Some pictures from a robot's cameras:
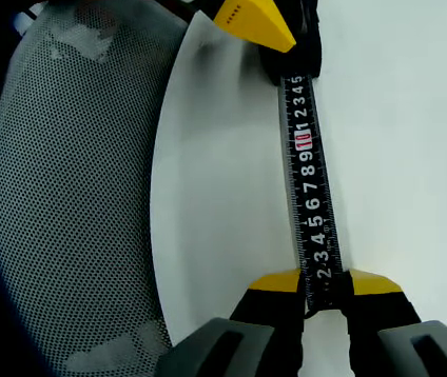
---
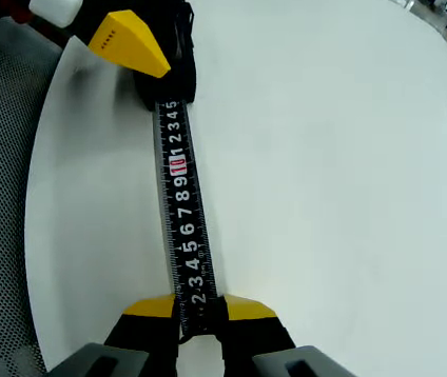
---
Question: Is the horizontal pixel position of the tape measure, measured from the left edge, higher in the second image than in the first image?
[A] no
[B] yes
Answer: [A]

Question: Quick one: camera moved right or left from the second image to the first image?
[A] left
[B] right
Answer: [A]

